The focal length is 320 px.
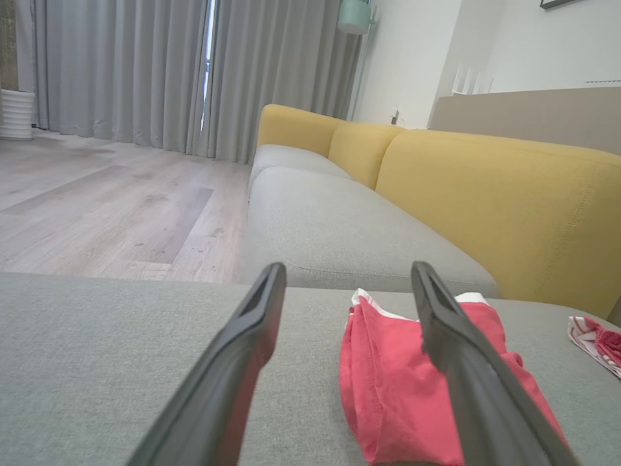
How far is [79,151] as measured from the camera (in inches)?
102.24

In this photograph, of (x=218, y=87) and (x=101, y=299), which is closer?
(x=101, y=299)

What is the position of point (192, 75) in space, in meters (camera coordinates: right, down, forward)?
(-1.131, -1.519, 3.221)

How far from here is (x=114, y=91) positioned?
10.312 feet

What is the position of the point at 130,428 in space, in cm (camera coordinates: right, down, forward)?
(-11.1, 12.1, 19.8)

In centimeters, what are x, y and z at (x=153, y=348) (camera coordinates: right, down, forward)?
(-12.8, 9.5, 26.7)

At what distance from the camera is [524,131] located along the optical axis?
3.654ft

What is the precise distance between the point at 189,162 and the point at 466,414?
3225 millimetres

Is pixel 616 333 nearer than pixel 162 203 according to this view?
Yes

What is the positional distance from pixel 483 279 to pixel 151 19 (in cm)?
361.8

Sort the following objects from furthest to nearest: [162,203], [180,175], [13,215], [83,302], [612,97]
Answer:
[180,175] → [162,203] → [13,215] → [612,97] → [83,302]

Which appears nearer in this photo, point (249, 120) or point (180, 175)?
point (180, 175)

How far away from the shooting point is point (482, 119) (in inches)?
53.80

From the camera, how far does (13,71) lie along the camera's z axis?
2459mm

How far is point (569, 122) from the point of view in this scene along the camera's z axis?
0.938m

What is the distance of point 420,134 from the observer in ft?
4.457

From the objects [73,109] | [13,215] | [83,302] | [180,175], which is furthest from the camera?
[73,109]

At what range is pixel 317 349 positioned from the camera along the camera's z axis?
29.2 cm

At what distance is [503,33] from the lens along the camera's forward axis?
1.641 meters

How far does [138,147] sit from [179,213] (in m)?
1.960

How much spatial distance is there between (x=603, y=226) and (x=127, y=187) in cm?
217.6

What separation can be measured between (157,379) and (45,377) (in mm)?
72

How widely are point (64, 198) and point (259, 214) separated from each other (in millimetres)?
1215
